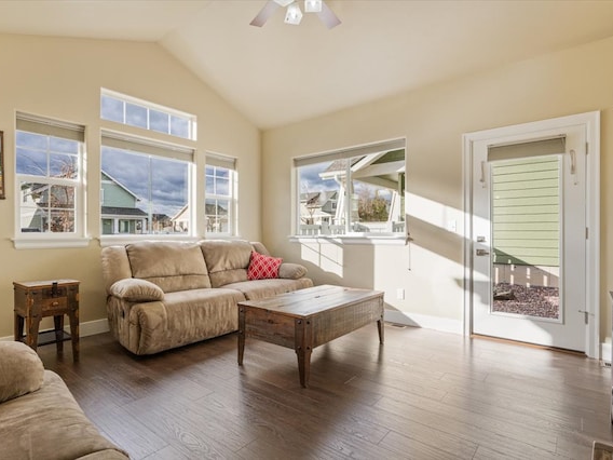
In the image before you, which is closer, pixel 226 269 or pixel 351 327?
pixel 351 327

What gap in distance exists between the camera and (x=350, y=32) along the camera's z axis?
350 cm

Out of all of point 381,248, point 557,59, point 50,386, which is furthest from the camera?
point 381,248

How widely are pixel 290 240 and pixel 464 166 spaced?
2.62 meters

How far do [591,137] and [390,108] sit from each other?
2017mm

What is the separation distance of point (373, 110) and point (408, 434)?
3657 mm

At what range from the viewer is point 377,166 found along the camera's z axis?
4.51 metres

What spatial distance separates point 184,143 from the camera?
4.51 meters

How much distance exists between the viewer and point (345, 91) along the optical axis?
430 cm

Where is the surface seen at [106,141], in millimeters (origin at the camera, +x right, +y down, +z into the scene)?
(-2260, -992, 3839)

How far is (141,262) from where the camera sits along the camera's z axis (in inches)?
144

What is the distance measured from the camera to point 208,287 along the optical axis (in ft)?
13.4

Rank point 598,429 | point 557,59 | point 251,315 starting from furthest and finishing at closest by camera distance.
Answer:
point 557,59 → point 251,315 → point 598,429

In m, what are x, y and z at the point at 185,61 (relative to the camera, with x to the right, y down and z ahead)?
(-1.57, -2.19, 4.42)

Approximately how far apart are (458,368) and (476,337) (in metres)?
1.01

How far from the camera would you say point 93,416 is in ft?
6.59

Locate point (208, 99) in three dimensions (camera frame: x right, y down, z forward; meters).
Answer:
(-1.37, -1.83, 4.81)

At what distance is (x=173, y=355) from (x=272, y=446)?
1652mm

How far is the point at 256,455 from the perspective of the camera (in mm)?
1675

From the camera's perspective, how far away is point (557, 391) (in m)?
2.40

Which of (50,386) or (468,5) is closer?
(50,386)

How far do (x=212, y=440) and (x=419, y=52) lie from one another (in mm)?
3786

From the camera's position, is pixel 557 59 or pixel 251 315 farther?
pixel 557 59
